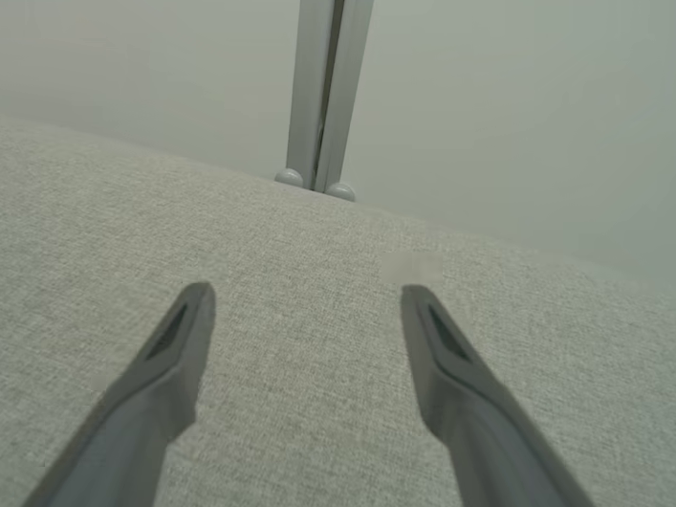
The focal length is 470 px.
- Tell me which of pixel (126, 192) and pixel (61, 303) sits nearer to the lens. Answer in a sentence.
- Of pixel (61, 303) and pixel (126, 192), the one nearer the lens is pixel (61, 303).
- depth from camera for pixel (58, 177)
Tell me briefly.
- Measured from the camera, pixel (58, 177) is 27.6 cm away.
- How far into the scene is pixel (438, 473), counting from the camera? Tell me briefly.
- In camera coordinates, pixel (438, 473) has a depth of 15.7 cm.
- What's the depth of pixel (76, 143) in this frame? Tell me briefly.
- The camera depth at pixel (76, 143) is 33.5 cm.
- Estimate the distance between the camera and pixel (320, 393). Tell me briefly.
- The camera sees pixel (320, 393) at a depth of 17.4 cm.
- Is pixel (290, 350) less than 10 cm from the camera? Reply YES or NO.
- NO
